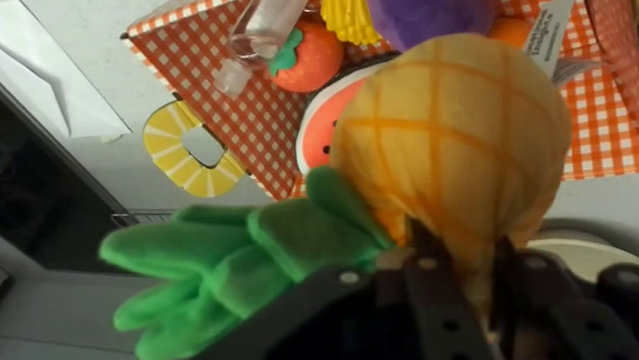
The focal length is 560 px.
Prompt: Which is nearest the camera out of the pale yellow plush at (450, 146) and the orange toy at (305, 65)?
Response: The pale yellow plush

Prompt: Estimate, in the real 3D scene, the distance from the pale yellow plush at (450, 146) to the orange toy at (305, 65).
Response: 24.3 cm

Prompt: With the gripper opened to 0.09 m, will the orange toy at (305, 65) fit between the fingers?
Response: Yes

